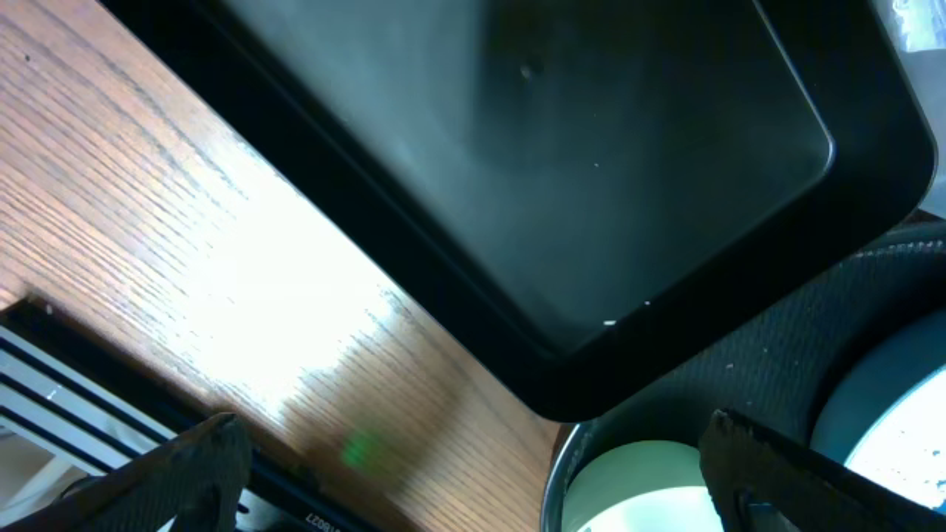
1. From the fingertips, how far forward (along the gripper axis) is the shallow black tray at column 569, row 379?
Close to 12.5 cm.
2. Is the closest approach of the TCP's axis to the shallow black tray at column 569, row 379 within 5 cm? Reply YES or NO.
NO
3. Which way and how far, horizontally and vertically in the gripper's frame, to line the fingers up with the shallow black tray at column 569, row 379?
Move 4.8 cm to the right and 8.7 cm down.
